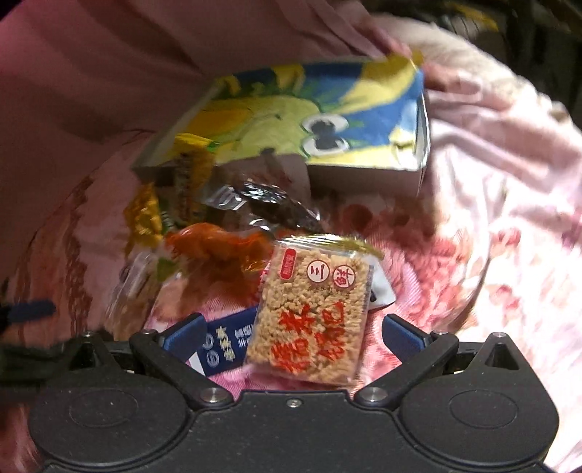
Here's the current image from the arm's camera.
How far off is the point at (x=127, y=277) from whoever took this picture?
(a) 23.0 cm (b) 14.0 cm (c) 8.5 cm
(a)
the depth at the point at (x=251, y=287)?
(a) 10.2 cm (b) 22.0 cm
(b)
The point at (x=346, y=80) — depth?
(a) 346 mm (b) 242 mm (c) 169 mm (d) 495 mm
(a)
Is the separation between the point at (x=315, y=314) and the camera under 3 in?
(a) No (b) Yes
(a)
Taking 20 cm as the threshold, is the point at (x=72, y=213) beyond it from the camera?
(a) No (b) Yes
(b)
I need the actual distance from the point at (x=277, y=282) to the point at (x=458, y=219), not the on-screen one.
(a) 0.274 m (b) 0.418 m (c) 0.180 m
(c)
